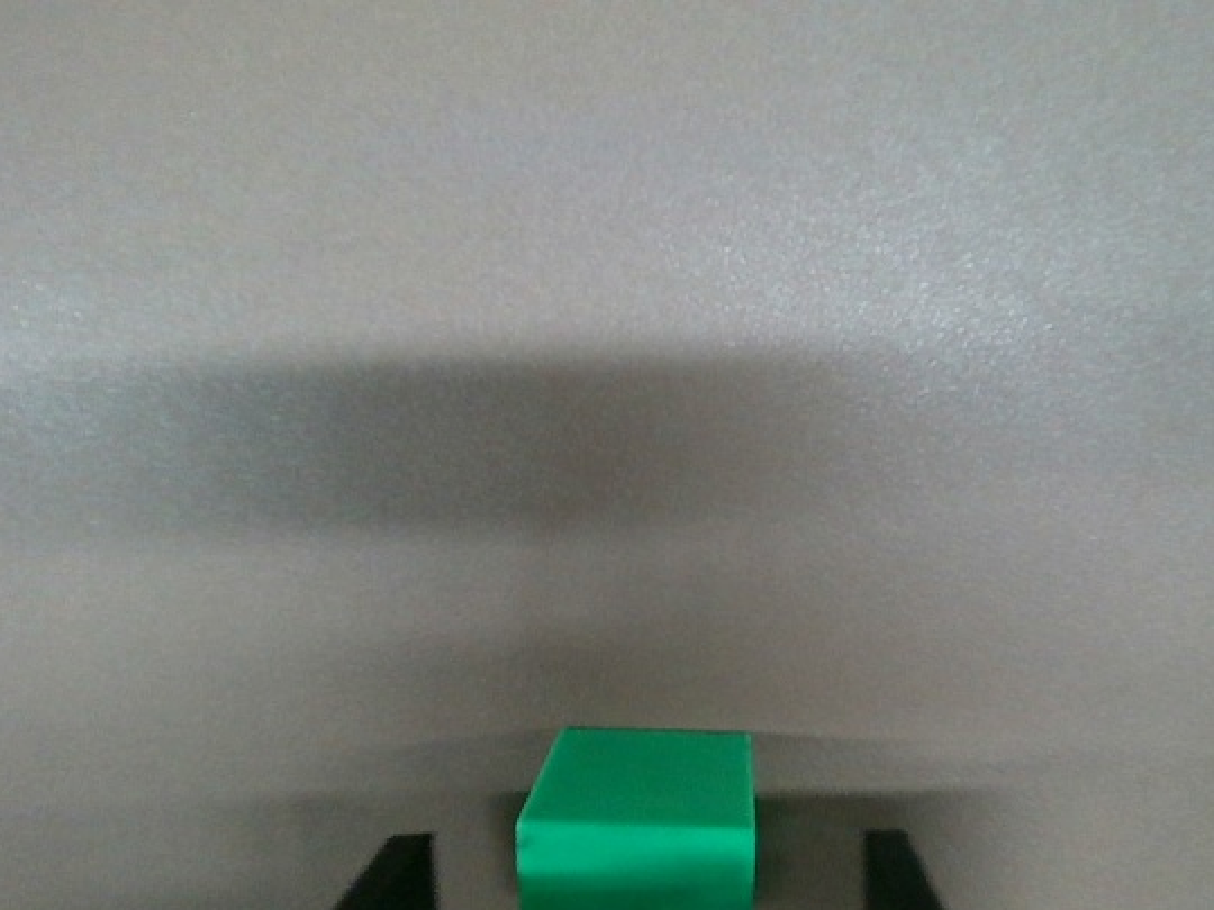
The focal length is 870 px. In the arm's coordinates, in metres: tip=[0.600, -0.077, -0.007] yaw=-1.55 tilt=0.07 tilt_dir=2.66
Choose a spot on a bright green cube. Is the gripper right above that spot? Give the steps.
Bright green cube: pixel (639, 819)
Spot straight below the gripper: (649, 859)
Gap right in the image ~ 0.002 m
Gap up in the image ~ 0.025 m
Image right, in the arm's axes = (cos(yaw), sin(yaw)) = (cos(-1.55), sin(-1.55)) = (0.021, -1.000)
Image up, in the arm's axes = (-sin(yaw), cos(yaw)) = (1.000, 0.021)
Move = gap right * image right + gap up * image up = 0.002 * (0.021, -1.000) + 0.025 * (1.000, 0.021) = (0.025, -0.001) m
New position = tip + move = (0.600, -0.077) + (0.025, -0.001) = (0.625, -0.078) m
Length of the move = sqrt(0.025**2 + (-0.001)**2) = 0.025 m
Lined up (within 0.02 m)? 0.025 >= 0.02, so no
